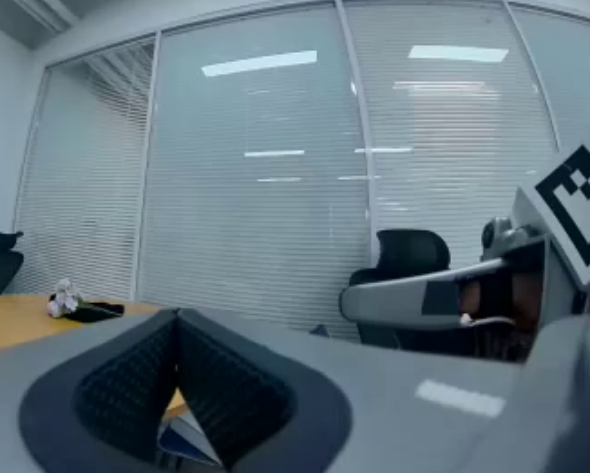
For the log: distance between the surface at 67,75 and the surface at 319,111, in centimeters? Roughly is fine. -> ~185 centimeters.
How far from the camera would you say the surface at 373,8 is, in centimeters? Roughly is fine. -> ~131 centimeters.
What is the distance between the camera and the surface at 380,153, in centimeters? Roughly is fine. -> ~128 centimeters.
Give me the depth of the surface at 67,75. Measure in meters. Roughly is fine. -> ~1.28 meters.
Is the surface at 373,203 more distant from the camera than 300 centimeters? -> No.
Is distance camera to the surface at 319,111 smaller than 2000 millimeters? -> Yes.
